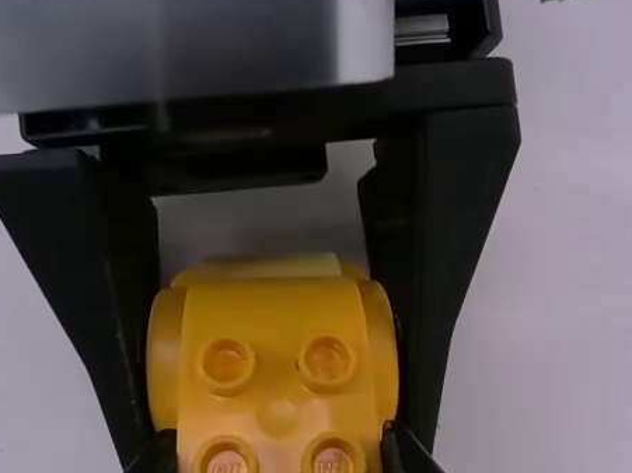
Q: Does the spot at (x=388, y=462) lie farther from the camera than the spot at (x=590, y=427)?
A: no
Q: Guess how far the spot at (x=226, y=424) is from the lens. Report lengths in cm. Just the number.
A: 8.4
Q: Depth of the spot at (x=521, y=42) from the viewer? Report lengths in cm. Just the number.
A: 21.7
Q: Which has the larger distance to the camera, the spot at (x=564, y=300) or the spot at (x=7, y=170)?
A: spot at (x=564, y=300)
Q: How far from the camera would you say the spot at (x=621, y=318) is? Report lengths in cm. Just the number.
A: 15.8
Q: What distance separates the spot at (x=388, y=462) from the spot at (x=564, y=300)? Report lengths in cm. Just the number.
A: 10.1
